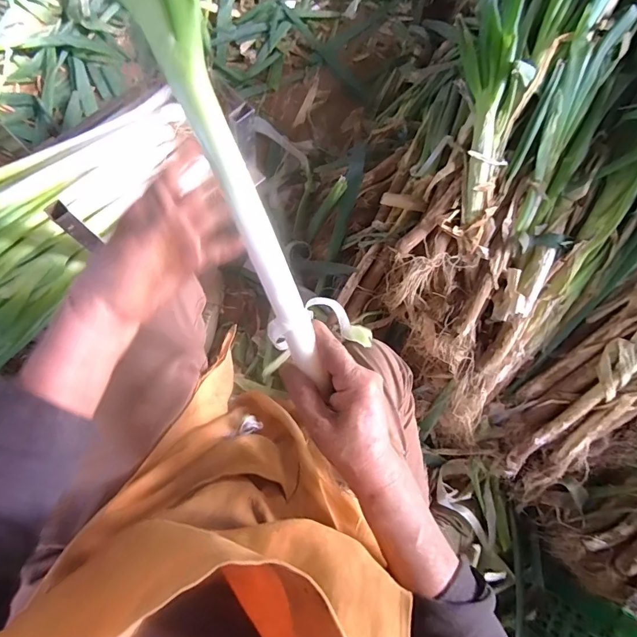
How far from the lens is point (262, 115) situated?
3.491 feet

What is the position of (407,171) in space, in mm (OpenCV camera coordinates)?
(173, -289, 829)

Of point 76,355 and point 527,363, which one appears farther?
point 527,363

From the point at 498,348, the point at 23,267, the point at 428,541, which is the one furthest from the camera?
the point at 498,348

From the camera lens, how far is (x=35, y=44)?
3.337 feet

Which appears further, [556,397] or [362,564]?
[556,397]

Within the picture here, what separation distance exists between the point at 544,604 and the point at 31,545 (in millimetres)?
926

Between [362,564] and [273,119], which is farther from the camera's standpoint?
[273,119]

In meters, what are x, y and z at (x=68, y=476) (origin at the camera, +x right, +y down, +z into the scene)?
(-0.198, 0.125, 0.329)

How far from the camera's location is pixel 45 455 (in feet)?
0.99

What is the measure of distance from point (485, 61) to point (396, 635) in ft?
2.57

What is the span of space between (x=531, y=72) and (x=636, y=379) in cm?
51.6

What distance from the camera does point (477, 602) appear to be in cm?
33.1

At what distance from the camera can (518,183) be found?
28.89 inches

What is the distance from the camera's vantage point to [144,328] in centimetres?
45.3

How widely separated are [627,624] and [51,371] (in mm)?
882

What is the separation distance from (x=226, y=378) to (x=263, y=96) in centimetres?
80.5

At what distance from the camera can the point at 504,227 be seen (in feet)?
2.42

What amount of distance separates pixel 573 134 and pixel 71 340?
2.675ft

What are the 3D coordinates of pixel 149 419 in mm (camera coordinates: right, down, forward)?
(-179, 106, 442)

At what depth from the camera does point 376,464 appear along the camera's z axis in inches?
13.07

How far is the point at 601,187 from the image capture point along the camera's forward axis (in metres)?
0.75

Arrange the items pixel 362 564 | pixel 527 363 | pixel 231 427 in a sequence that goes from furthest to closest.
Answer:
pixel 527 363
pixel 231 427
pixel 362 564
